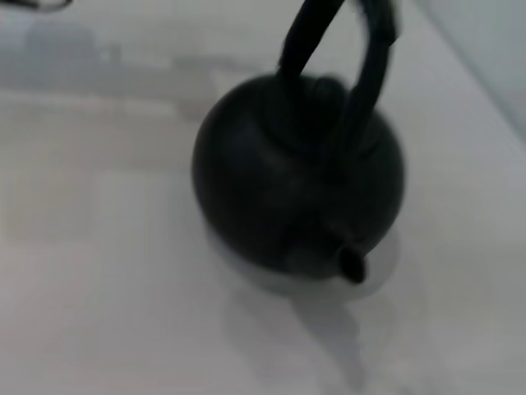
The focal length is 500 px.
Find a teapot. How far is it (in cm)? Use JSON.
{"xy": [279, 189], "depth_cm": 26.6}
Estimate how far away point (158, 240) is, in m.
0.320
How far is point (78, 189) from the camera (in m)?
0.334
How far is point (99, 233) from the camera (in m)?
0.314
